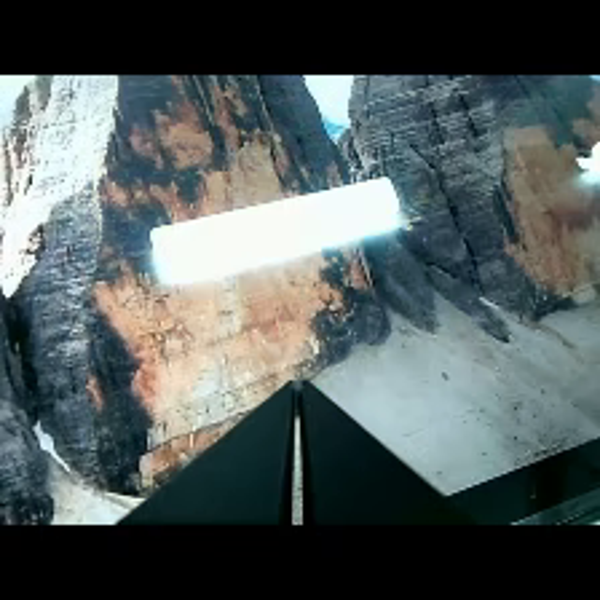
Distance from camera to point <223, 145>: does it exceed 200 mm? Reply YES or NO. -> YES
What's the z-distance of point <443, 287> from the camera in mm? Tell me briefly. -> 577 mm.
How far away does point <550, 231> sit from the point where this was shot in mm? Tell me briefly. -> Somewhere near 609 mm.
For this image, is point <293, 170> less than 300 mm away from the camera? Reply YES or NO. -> NO
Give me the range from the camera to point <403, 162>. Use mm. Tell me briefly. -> Looks like 603 mm.
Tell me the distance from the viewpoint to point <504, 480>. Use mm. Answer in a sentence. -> It's roughly 538 mm from the lens.
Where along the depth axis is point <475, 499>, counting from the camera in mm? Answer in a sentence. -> It's about 529 mm away.
